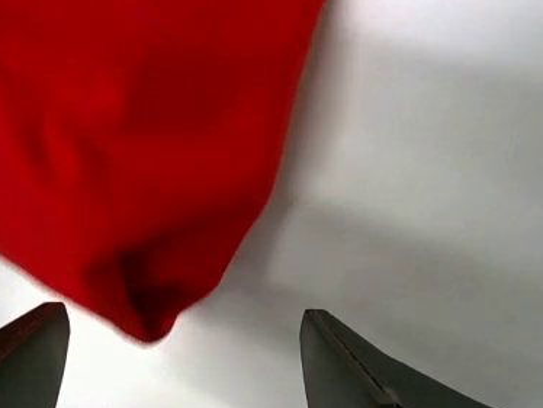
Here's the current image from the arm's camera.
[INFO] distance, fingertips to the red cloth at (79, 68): 6.8 centimetres
